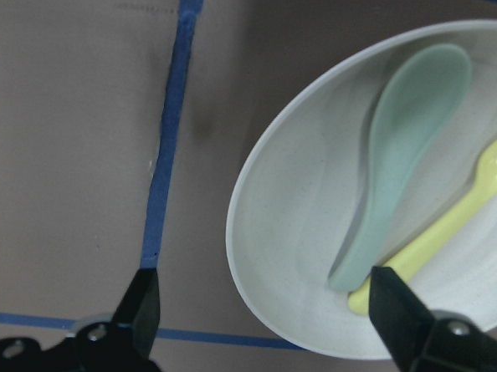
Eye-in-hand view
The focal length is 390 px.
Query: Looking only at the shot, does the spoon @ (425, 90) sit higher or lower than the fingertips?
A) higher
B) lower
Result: A
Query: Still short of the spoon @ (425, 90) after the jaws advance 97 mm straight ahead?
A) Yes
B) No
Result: B
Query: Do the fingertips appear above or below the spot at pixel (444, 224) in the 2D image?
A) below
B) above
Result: A
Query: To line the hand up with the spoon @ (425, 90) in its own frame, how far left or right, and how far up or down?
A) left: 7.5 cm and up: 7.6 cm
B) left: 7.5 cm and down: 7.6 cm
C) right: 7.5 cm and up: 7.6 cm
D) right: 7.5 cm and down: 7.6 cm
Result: C
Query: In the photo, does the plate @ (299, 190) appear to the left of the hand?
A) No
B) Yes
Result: A
